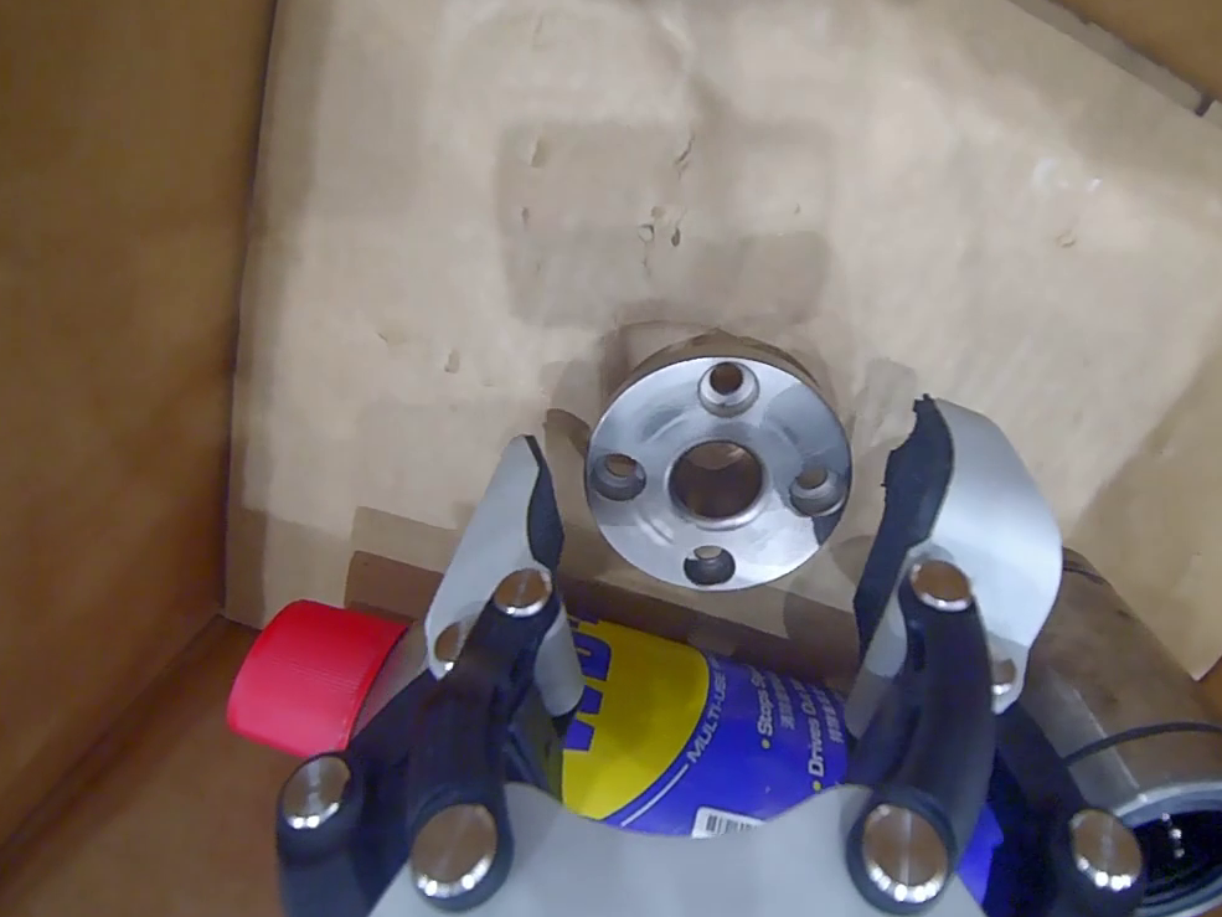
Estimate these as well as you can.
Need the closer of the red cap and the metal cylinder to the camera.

metal cylinder

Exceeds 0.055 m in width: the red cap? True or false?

false

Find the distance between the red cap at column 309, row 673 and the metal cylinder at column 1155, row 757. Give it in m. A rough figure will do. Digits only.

0.17

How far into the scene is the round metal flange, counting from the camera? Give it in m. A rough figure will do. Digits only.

0.13

